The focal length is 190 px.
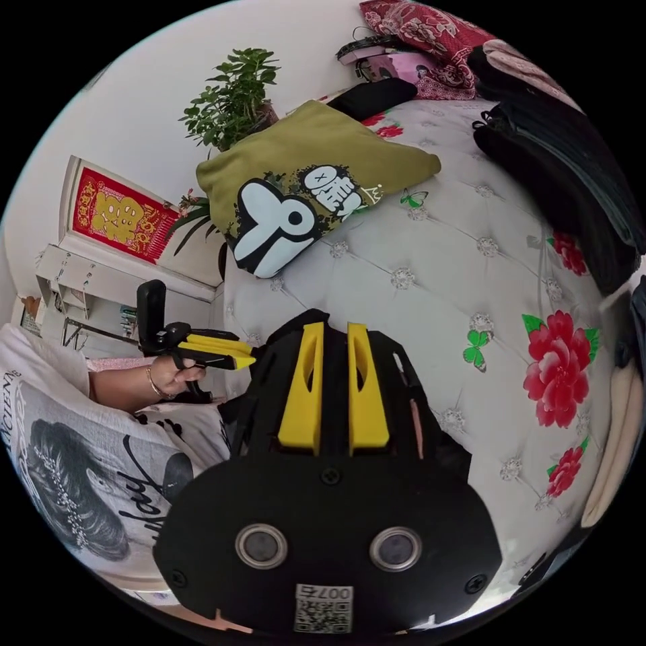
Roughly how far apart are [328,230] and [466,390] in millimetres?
282

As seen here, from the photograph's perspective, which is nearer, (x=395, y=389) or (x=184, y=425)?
(x=395, y=389)

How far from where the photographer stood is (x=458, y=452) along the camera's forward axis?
5.99 inches

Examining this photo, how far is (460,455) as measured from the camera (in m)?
0.15

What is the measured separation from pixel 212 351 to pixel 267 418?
18.1 centimetres

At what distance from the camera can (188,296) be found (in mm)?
1717

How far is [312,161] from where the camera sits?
0.20 m

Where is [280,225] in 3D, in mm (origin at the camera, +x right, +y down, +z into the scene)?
(-62, -148, 238)

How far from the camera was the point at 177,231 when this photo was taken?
1138mm

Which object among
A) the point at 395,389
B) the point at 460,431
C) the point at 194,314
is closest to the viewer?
the point at 395,389

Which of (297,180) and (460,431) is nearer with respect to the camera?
(460,431)

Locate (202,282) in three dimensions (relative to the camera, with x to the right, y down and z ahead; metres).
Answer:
(-1.371, -0.534, 1.842)

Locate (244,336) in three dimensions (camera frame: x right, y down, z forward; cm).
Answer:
(-15.4, 1.1, 34.6)

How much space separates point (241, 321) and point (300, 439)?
1.125 feet

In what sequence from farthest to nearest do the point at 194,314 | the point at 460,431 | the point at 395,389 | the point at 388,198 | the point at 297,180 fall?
the point at 194,314 > the point at 388,198 > the point at 297,180 > the point at 460,431 > the point at 395,389

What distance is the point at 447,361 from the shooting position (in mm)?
188

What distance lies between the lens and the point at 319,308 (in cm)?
28.3

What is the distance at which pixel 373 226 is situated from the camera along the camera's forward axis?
0.27 metres

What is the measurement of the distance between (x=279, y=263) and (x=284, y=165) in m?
0.15

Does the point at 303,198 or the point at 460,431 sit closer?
the point at 460,431

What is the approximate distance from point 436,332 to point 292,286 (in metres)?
0.23

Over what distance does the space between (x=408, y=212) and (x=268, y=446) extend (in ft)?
1.07

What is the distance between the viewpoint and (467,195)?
199 millimetres
